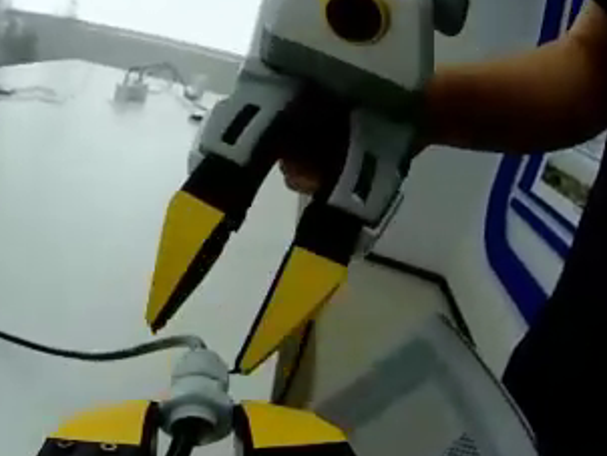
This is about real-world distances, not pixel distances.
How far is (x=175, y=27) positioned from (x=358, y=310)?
186.4cm

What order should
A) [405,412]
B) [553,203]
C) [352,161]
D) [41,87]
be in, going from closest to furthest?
1. [352,161]
2. [405,412]
3. [41,87]
4. [553,203]

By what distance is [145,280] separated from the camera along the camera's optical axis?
471 millimetres

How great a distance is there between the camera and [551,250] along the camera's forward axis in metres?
1.654

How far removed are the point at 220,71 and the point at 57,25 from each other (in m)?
1.148

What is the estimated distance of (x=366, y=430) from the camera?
0.313 metres

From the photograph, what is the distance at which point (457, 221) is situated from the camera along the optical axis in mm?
2492

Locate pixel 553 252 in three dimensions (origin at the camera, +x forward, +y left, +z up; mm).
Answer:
(1635, -1115, -111)

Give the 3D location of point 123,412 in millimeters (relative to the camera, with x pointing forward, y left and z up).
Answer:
(94, 43, -48)

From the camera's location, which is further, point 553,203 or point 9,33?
point 9,33

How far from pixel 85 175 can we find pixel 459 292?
228.7 cm

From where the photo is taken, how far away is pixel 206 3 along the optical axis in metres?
2.111

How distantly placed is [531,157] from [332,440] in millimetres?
2173

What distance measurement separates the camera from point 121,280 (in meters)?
0.453

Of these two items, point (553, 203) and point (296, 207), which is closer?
point (296, 207)

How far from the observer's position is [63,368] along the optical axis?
31.0 centimetres

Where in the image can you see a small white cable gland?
(191, 384)

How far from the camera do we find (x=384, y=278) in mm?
2609
